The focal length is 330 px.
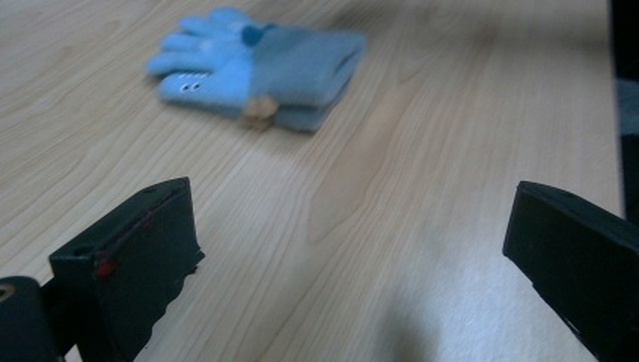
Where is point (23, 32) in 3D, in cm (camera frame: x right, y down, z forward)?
(-22.1, -11.1, 24.3)

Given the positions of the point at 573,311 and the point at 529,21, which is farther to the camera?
the point at 529,21

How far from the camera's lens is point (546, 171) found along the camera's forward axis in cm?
17.1

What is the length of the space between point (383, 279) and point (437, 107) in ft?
0.38

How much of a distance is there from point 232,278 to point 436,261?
0.283ft

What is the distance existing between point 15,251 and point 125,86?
113mm

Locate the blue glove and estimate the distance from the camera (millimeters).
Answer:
(258, 68), 181 millimeters

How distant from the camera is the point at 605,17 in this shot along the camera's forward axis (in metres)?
0.27

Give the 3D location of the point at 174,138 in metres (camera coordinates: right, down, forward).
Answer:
(-0.081, -0.024, 0.181)

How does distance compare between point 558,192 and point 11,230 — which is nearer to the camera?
point 558,192

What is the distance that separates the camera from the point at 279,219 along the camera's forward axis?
0.15 m

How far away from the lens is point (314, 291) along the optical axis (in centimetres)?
13.2

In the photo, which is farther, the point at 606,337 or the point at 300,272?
the point at 300,272

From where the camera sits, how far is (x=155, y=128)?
0.18 m

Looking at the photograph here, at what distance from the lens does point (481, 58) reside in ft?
0.76

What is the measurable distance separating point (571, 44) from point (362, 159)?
0.20m

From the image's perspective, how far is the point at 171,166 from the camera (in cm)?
16.9

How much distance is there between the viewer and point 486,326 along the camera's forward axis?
12.5cm
